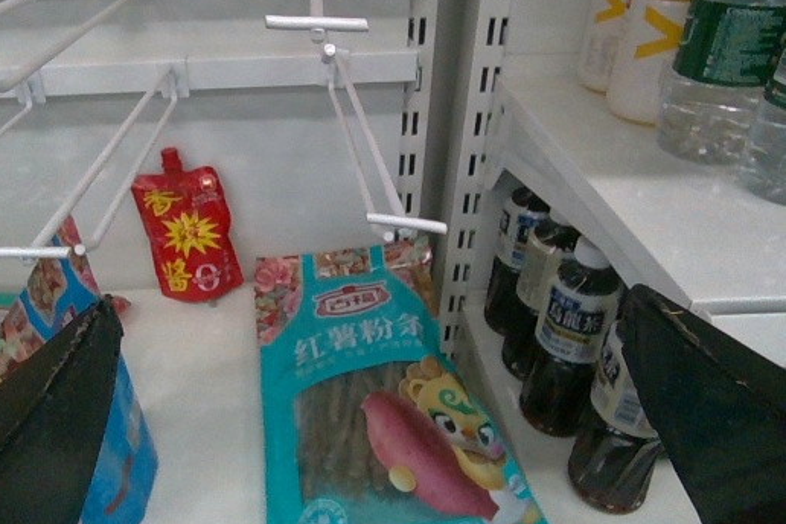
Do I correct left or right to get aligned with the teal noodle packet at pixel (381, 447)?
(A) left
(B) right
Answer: (B) right
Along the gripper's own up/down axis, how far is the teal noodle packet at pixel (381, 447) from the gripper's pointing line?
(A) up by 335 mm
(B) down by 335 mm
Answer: (B) down by 335 mm
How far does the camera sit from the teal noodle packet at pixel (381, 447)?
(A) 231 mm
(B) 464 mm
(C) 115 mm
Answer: (B) 464 mm
